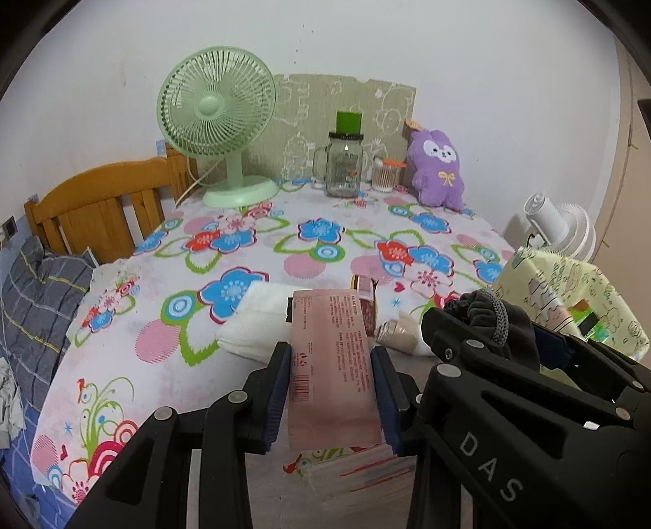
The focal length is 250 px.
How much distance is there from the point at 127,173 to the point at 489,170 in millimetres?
1074

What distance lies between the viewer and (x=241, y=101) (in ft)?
1.108

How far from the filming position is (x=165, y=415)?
0.190 feet

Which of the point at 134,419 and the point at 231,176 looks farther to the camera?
the point at 231,176

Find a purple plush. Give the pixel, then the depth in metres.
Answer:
[435, 169], 0.514 metres

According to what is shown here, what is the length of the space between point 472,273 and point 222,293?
0.341 metres

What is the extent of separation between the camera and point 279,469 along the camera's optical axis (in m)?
0.131

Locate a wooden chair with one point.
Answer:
[99,215]

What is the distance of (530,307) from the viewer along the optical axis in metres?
0.166

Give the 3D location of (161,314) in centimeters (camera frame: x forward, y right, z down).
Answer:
(24.2, -18.7, 5.3)

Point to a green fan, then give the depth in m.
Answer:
(219, 120), 0.346 m

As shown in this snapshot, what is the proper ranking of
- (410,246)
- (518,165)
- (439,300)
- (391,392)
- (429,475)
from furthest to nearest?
(518,165), (410,246), (439,300), (391,392), (429,475)

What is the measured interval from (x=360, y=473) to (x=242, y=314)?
0.550ft

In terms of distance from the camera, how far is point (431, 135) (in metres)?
0.549

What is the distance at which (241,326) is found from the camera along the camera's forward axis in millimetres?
206

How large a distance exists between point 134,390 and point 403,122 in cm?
73.2

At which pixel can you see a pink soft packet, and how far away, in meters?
(332, 367), 0.108 meters

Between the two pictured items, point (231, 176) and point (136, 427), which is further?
point (231, 176)

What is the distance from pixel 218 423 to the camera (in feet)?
0.193

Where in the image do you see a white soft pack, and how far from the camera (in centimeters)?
(256, 322), 21.0 centimeters

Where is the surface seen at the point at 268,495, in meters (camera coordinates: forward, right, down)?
(0.113, -0.039, 0.152)

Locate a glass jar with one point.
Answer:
[343,165]

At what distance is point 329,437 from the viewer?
0.285ft
